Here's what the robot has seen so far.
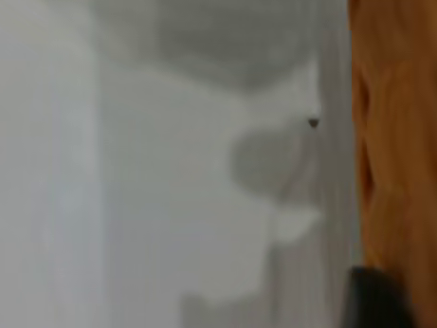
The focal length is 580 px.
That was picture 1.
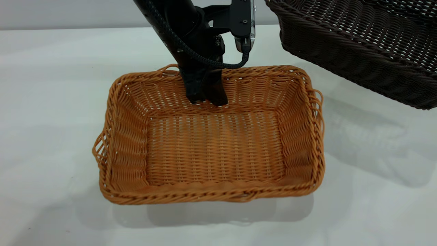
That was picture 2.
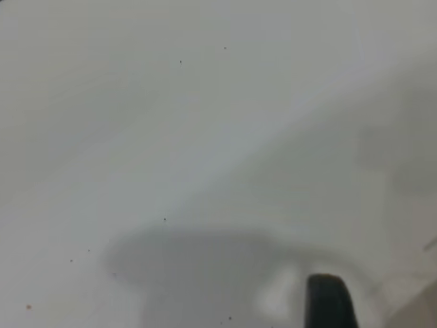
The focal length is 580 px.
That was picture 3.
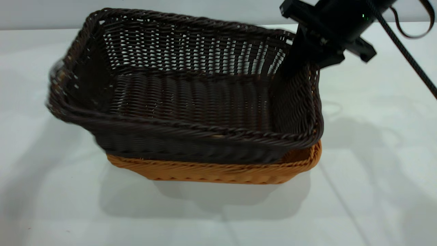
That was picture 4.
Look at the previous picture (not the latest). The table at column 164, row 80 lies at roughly 15 inches from the camera.
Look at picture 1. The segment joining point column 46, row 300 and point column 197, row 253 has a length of 3 inches.
